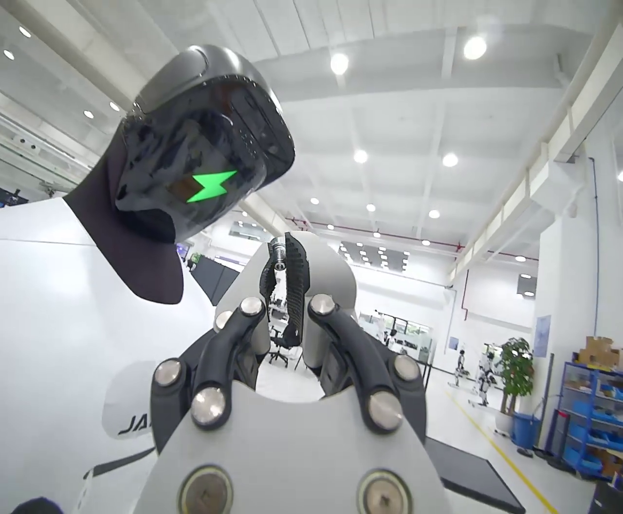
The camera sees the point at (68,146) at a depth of four hundred fifty-six centimetres.
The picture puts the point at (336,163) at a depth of four hundred eighty-seven centimetres.
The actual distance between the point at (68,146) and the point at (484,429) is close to nine hundred twenty-four centimetres.
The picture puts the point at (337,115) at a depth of three hundred eighty centimetres.
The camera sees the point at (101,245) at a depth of twenty-three centimetres.
